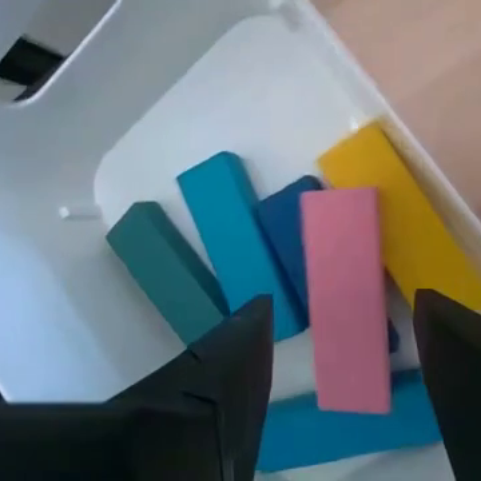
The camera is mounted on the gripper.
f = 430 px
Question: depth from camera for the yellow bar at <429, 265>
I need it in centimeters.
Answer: 14.6 cm

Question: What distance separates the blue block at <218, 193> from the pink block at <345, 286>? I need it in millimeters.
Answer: 63 mm

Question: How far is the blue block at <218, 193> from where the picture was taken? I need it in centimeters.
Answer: 16.9 cm

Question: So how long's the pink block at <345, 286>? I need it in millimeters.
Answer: 75 mm

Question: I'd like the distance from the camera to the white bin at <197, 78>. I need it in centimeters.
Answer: 18.6 cm

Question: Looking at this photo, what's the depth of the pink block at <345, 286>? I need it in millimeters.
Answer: 144 mm

